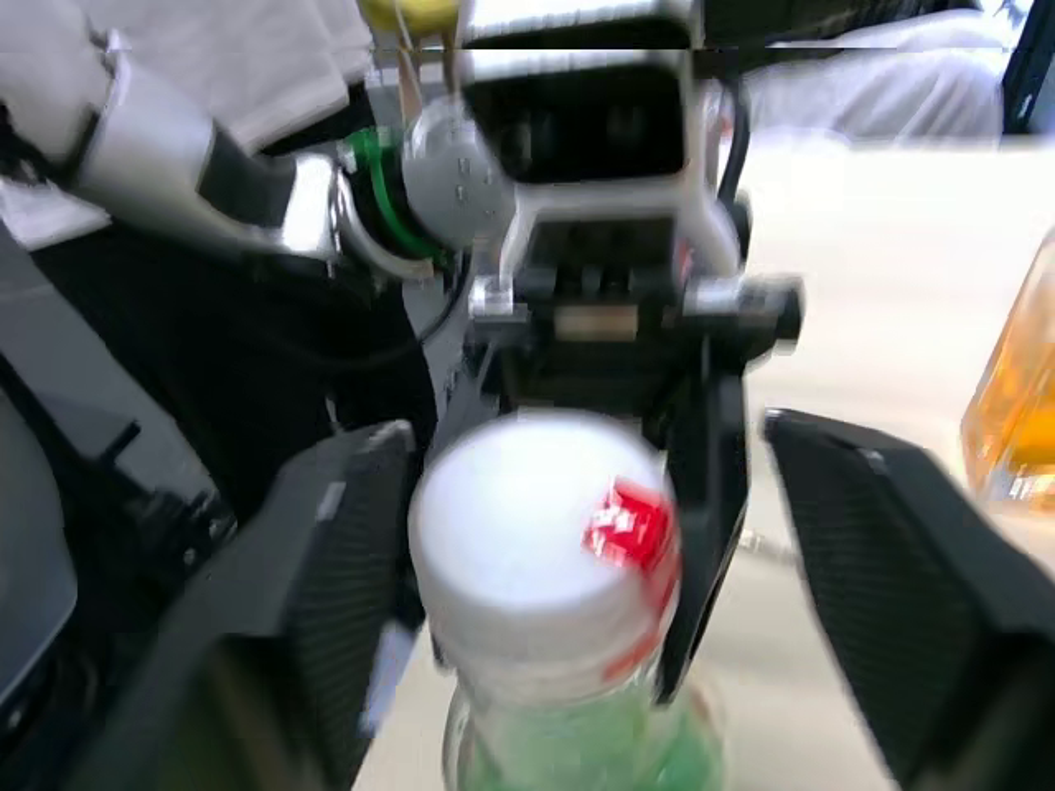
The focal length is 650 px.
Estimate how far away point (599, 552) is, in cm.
7.8
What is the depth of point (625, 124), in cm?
11.9
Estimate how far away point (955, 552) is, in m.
0.063
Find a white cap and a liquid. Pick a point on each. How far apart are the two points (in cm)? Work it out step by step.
White cap: pixel (539, 618), depth: about 7.5 cm
Liquid: pixel (1009, 424), depth: about 26.7 cm
Offset in the image plane: about 20.2 cm
Depth offset = 26.7 - 7.5 = 19.2 cm
Distance = sqrt(offset in the image plane^2 + depth offset^2) = sqrt(20.2^2 + 19.2^2) = 27.9 cm
